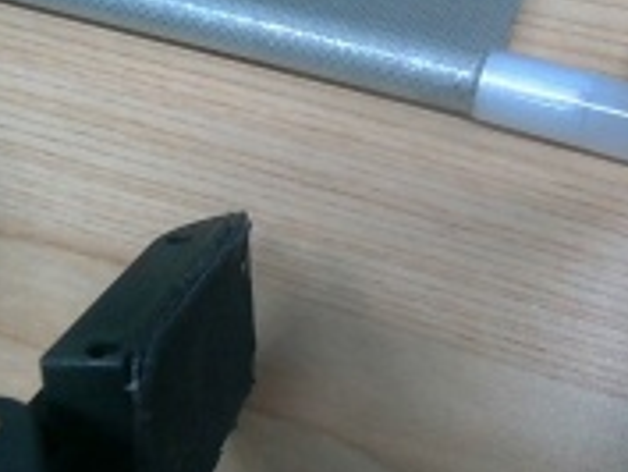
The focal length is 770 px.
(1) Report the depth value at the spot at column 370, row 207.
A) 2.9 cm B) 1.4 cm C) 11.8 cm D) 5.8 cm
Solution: C
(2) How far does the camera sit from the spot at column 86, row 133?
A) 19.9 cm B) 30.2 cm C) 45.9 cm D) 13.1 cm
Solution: D
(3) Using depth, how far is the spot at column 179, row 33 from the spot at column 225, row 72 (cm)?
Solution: 1.1 cm
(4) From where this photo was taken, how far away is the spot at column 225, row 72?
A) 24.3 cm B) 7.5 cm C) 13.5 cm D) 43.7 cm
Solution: C
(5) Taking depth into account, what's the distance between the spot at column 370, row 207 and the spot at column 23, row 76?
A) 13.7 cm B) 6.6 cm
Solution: B
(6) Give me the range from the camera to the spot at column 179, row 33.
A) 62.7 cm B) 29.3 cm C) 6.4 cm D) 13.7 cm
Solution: D
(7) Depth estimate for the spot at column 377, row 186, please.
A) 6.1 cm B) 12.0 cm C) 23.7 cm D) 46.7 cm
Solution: B
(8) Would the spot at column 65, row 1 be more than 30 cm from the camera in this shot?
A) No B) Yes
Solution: A
